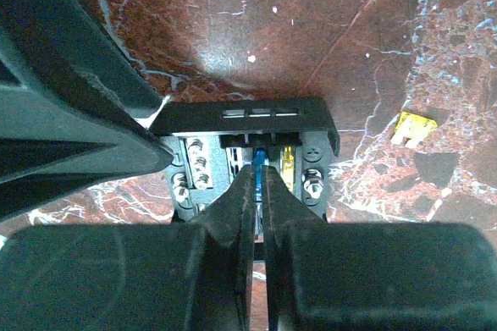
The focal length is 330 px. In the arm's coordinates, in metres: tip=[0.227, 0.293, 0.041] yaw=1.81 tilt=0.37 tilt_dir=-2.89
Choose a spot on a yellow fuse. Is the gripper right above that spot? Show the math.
Yellow fuse: pixel (413, 127)
Spot straight below the gripper: (250, 160)
Error right in the picture: about 0.084 m
Error up in the picture: about 0.005 m
Picture right, in the arm's axes = (cos(yaw), sin(yaw)) = (cos(1.81), sin(1.81)) = (-0.237, 0.972)
Picture up, in the arm's axes = (-sin(yaw), cos(yaw)) = (-0.972, -0.237)
Move = error right * picture right + error up * picture up = 0.084 * (-0.237, 0.972) + 0.005 * (-0.972, -0.237) = (-0.025, 0.080) m
Goal = tip + move = (0.227, 0.293) + (-0.025, 0.080) = (0.202, 0.373) m
Distance to move = sqrt((-0.025)^2 + 0.080^2) = 0.084 m
Lined up (within 0.02 m)? 0.084 >= 0.02, so no
